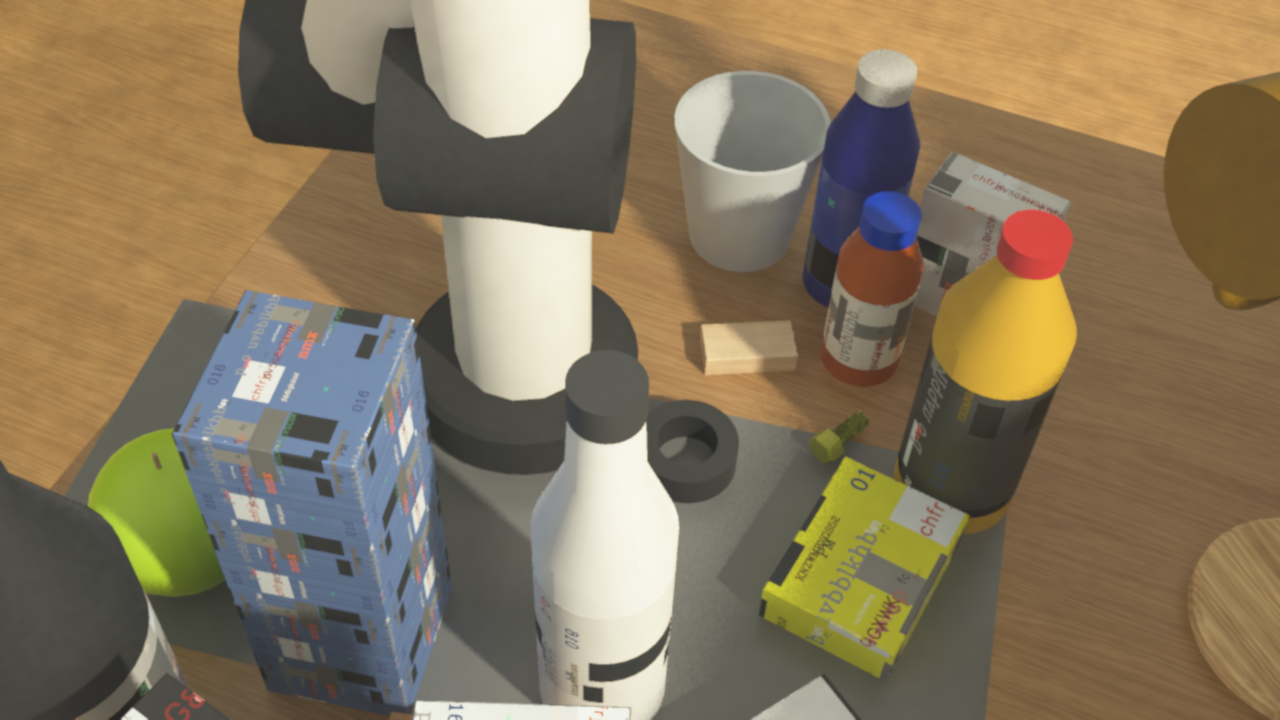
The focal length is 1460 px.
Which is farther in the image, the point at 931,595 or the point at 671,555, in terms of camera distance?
the point at 931,595

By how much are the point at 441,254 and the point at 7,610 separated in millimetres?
430

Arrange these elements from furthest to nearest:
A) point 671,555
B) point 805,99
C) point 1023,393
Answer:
point 805,99
point 1023,393
point 671,555

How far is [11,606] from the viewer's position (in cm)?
47.6

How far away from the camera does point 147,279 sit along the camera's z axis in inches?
81.17

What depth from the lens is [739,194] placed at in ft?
2.64

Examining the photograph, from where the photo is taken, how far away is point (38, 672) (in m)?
0.49

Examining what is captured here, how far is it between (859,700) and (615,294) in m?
0.28

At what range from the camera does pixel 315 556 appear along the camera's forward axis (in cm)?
57.8

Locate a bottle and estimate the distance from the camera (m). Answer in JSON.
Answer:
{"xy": [874, 292], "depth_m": 0.755}

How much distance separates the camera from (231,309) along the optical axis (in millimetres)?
838

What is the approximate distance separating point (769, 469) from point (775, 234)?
0.15 metres

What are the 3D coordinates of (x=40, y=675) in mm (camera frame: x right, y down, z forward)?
(-202, 106, 490)

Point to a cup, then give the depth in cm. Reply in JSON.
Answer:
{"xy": [749, 140], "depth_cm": 87.4}

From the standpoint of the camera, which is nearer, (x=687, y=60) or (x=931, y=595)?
(x=931, y=595)

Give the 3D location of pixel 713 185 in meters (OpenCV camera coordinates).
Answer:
(0.041, -0.097, 0.807)

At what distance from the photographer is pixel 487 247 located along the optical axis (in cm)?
67.3

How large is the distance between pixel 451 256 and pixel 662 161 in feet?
0.86

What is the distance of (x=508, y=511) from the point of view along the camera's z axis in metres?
0.76
